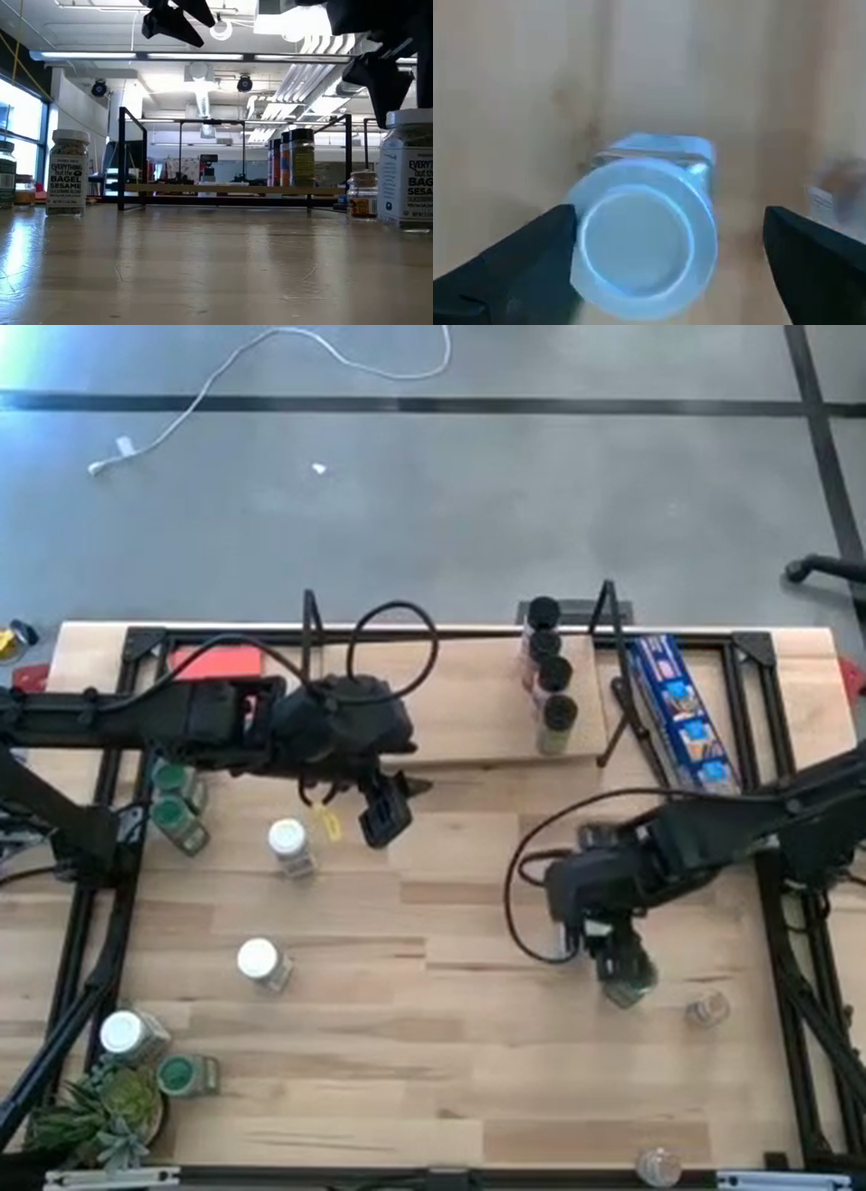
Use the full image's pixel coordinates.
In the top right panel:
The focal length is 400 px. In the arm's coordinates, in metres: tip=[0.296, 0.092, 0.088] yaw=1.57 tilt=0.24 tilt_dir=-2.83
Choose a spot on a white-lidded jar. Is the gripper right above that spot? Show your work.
White-lidded jar: at (645, 238)
Where the gripper would land: (671, 220)
Gap right in the image: about -0.007 m
Gap up in the image: about -0.002 m
Image right, in the arm's axes = (cos(yaw), sin(yaw)) = (cos(1.57), sin(1.57)) = (0.001, 1.000)
Image up, in the arm's axes = (-sin(yaw), cos(yaw)) = (-1.000, 0.001)
Move = gap right * image right + gap up * image up = -0.007 * (0.001, 1.000) + (-0.002) * (-1.000, 0.001) = (0.002, -0.007) m
Target = tip + move = (0.296, 0.092) + (0.002, -0.007) = (0.298, 0.085) m
Length of the move = sqrt(0.002^2 + (-0.007)^2) = 0.007 m
Lined up (within 0.02 m)? 0.007 < 0.02, so yes
